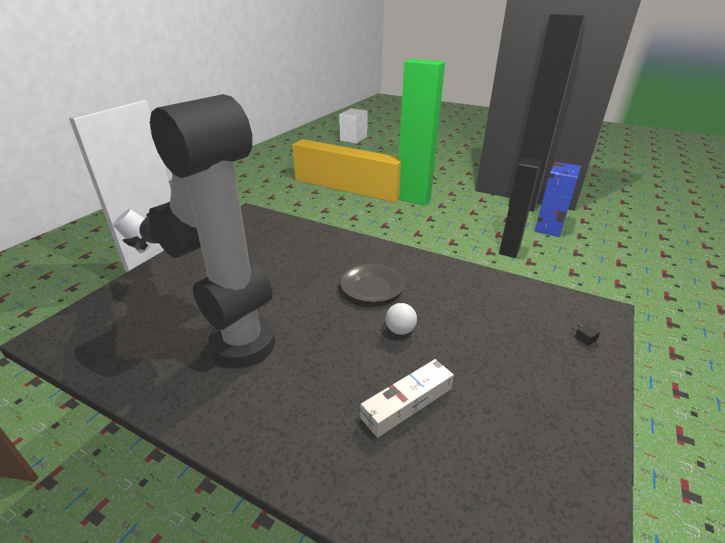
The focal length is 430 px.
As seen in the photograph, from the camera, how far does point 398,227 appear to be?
2.631 meters

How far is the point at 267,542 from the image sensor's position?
117.1 centimetres

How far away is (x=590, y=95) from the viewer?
2467 millimetres

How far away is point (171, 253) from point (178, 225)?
0.075m

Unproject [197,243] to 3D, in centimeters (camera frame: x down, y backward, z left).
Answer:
(-5.0, -78.8, 30.2)

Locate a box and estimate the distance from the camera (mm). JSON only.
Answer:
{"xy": [405, 397], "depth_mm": 740}

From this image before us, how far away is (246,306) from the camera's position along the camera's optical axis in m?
0.792

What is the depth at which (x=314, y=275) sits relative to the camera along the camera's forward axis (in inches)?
43.58

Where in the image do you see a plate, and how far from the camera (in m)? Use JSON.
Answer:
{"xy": [372, 282], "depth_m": 1.076}

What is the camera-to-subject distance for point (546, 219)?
2.526 meters

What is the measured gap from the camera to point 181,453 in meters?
0.696

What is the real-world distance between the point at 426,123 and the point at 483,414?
7.102ft

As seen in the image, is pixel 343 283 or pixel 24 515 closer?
pixel 343 283

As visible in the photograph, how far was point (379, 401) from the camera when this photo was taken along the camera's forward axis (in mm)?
733

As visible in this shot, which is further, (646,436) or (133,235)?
(646,436)

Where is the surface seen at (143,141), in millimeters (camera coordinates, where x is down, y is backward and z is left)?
(-561, -1864, 945)

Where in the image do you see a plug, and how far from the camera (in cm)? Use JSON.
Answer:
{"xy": [586, 334], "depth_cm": 89.7}

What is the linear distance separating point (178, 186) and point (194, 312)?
0.380m

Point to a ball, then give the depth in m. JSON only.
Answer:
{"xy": [401, 319], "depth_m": 0.886}

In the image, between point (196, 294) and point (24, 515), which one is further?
point (24, 515)

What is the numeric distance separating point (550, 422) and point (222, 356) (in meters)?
0.609
